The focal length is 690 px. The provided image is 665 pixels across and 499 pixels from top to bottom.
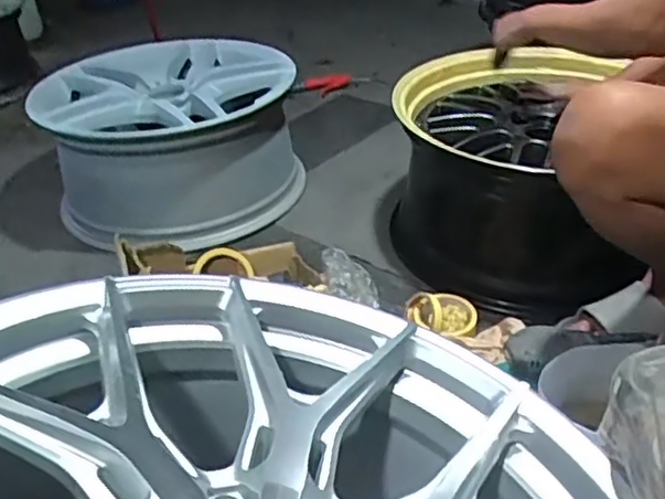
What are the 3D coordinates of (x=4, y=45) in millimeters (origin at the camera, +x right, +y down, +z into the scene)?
(-1010, -627, 2117)

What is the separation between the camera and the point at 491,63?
4.381 feet

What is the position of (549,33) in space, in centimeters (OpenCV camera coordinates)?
(34.6, -34.3, 109.4)

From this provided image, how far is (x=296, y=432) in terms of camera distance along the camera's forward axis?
0.55 meters

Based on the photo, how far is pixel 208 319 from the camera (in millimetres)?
673

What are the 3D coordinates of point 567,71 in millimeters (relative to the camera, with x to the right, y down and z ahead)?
(456, -346, 1333)

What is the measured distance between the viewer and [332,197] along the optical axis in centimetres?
158.0

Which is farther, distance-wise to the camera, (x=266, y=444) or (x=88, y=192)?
(x=88, y=192)

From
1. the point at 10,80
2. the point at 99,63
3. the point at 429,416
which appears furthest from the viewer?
the point at 10,80

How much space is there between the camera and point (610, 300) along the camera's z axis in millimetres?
1035

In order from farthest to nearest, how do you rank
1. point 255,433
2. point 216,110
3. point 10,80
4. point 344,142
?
point 10,80, point 344,142, point 216,110, point 255,433

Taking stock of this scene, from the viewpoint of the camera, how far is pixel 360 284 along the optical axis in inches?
44.82

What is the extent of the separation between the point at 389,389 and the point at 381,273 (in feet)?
1.72

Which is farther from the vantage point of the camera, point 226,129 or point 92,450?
point 226,129

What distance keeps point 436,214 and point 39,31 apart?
6.169 feet

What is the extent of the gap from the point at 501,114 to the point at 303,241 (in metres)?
0.44

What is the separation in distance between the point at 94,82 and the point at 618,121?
3.700 ft

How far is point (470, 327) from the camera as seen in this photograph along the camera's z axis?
1045 mm

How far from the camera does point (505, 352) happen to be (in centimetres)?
89.9

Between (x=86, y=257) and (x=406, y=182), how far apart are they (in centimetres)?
61.7

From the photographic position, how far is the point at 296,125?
184.7cm

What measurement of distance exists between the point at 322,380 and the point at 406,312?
410 millimetres

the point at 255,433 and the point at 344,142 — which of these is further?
the point at 344,142
